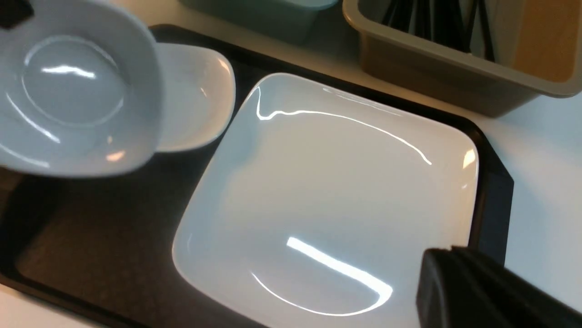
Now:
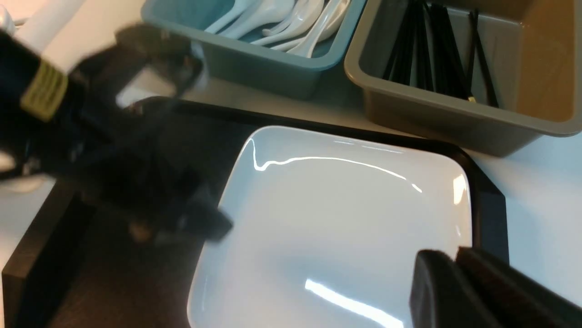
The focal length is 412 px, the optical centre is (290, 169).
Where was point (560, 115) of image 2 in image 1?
[559, 75]
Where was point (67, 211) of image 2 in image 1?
hidden
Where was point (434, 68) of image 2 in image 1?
[434, 18]
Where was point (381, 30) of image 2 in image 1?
out of view
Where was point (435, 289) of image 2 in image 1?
on the gripper
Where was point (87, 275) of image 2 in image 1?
[63, 213]
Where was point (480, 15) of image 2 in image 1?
out of view
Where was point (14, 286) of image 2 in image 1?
out of view
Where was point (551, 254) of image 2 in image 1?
[532, 214]
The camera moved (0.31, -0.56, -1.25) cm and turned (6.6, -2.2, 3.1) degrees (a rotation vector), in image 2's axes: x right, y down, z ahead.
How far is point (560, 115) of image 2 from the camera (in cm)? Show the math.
Same point in image 1: (559, 75)
Lens distortion: small
With the camera's turn undone = (559, 75) rotated by (-6.6, 2.2, -3.1) degrees = (572, 107)
Disparity in x = 572 - 560 = 12 px
Pixels from centre = 572 - 290 = 282 px
Depth = (focal length * move right - pixels from centre * move ahead) / disparity = (412 * 0.31 - 282 * (-1.25)) / 12 = (127.72 - (-352.5)) / 12 = 480.22 / 12 = 40.0 cm
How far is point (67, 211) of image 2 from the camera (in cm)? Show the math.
Same point in image 1: hidden, so can't triangulate
Estimated depth ≈ 38.3 cm
